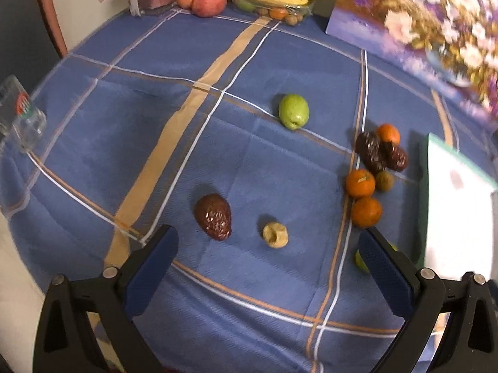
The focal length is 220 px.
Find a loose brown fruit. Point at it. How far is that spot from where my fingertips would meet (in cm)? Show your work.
Where the fingertips would meet: pixel (265, 218), depth ≈ 13.1 cm
Loose brown fruit: pixel (213, 216), depth ≈ 17.4 cm
Ahead = object depth − fingertip depth = 17.4 − 13.1 = 4.3 cm
Right of the fingertips ≈ -4.4 cm
Down from the fingertips ≈ 1.1 cm
Distance = √(ahead² + right² + down²) = √(4.3² + (-4.4)² + 1.1²) = 6.2 cm
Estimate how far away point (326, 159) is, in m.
0.260
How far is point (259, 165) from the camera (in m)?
0.235
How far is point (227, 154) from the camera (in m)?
0.233
